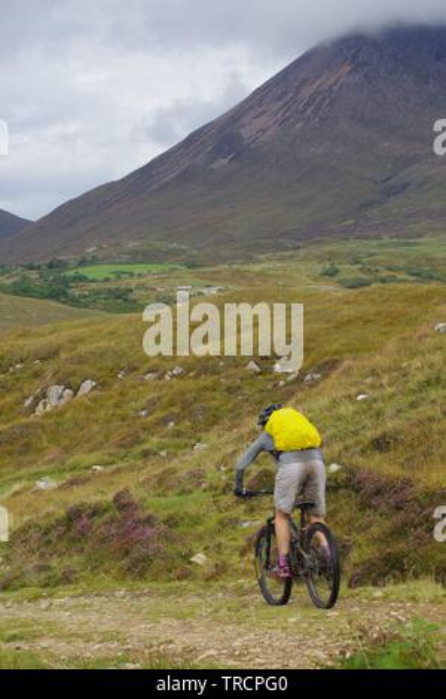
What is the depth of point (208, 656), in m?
9.344
